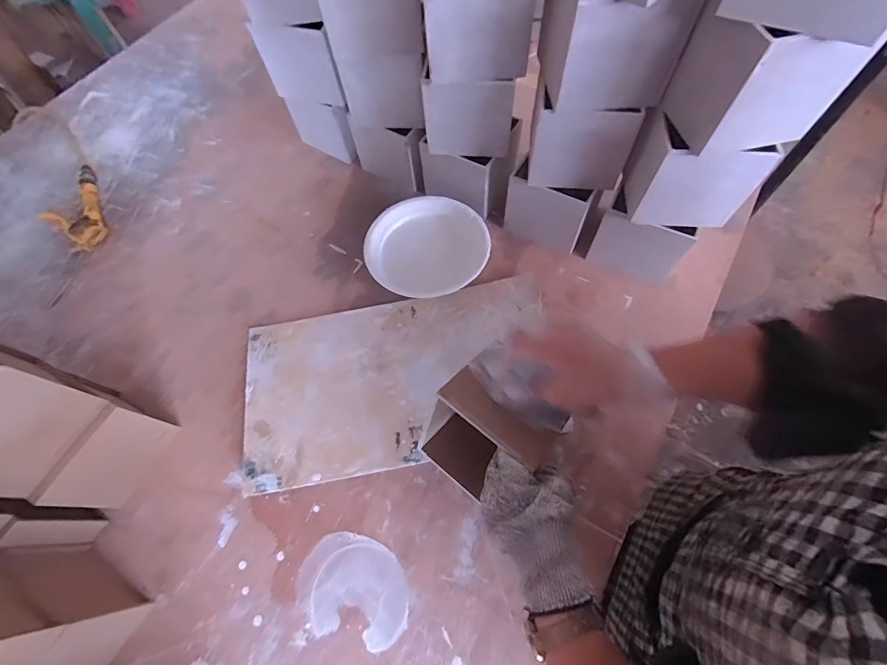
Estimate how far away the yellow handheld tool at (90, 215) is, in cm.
67.9
